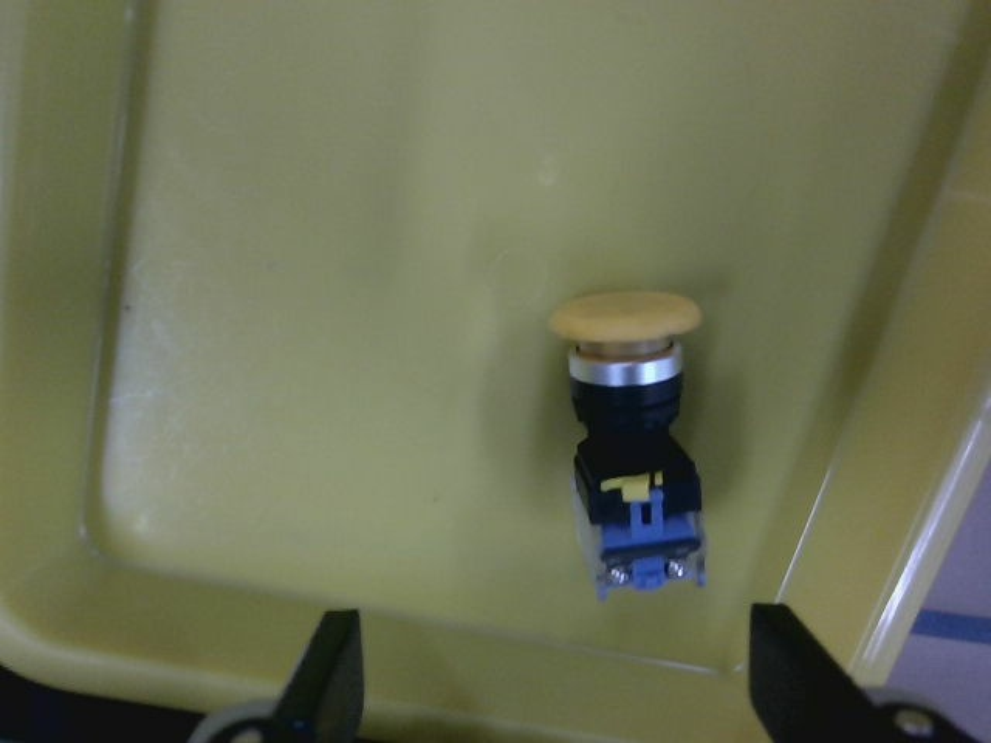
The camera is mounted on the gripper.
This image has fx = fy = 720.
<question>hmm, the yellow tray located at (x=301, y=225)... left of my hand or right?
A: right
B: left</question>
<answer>B</answer>
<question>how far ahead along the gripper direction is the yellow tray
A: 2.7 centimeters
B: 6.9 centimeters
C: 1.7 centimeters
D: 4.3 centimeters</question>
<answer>D</answer>
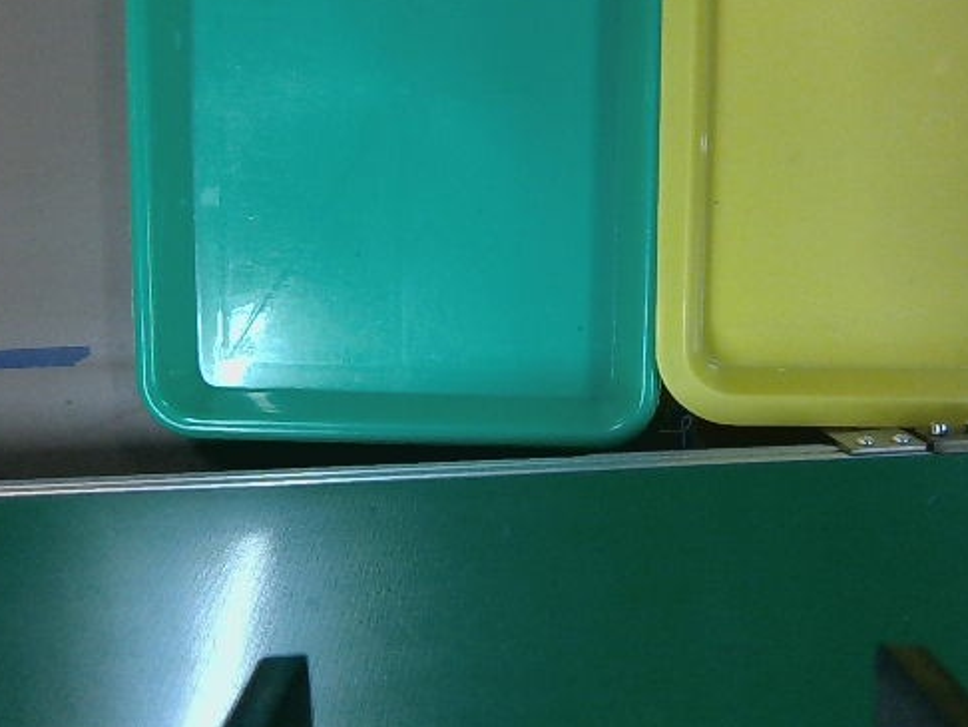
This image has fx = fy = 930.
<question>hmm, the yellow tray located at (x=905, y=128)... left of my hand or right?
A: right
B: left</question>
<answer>A</answer>
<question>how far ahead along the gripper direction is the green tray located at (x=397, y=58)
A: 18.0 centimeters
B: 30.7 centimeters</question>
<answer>B</answer>
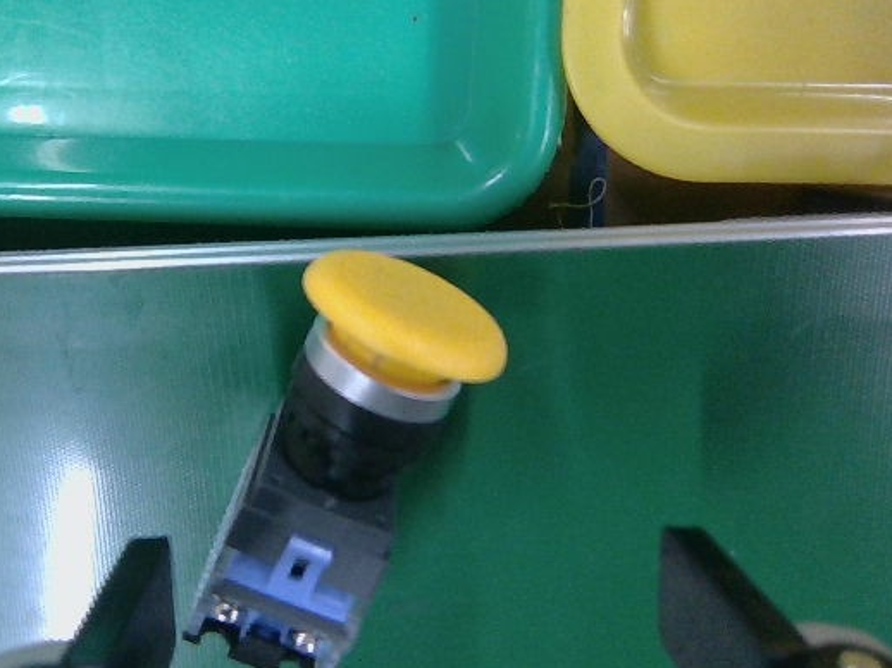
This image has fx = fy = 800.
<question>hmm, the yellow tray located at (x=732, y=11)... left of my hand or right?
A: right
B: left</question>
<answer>A</answer>
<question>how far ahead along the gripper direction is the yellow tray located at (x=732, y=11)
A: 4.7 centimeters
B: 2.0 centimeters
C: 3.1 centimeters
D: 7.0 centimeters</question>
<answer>D</answer>
